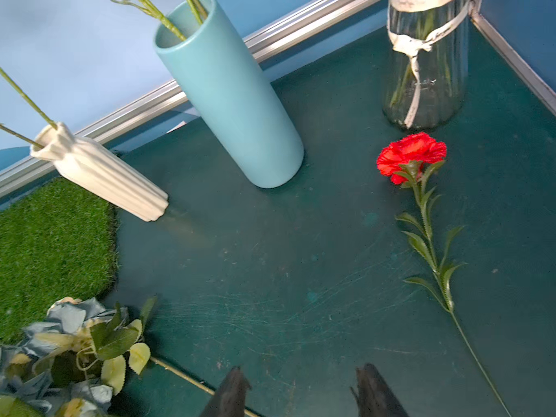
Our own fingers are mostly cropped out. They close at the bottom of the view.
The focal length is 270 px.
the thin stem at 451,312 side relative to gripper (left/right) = right
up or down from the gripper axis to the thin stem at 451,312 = down
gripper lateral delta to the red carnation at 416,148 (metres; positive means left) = -0.133
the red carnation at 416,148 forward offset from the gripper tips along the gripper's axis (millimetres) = 254
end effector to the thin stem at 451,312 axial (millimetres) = 156
